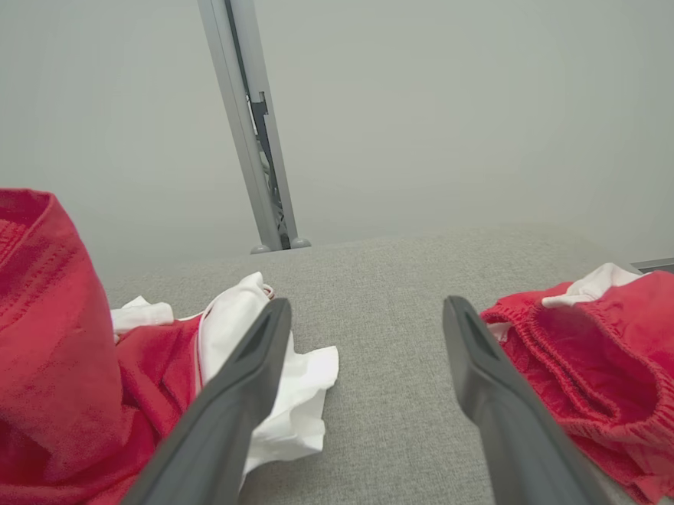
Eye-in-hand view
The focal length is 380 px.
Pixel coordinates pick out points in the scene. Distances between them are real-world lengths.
As the crow flies, the spot at pixel (117, 291) to the spot at pixel (347, 174) is 42.8 cm.
The camera is separated from the spot at pixel (469, 76) by 62.5 cm.
The distance of the spot at pixel (345, 87) from the spot at pixel (39, 248) is about 55.9 cm.
The distance between the lens and the spot at pixel (39, 248) is 14.9 cm.
The camera sees the spot at pixel (345, 87) at a depth of 62.5 cm.
The distance from the camera to the spot at pixel (117, 291) is 38.3 cm.
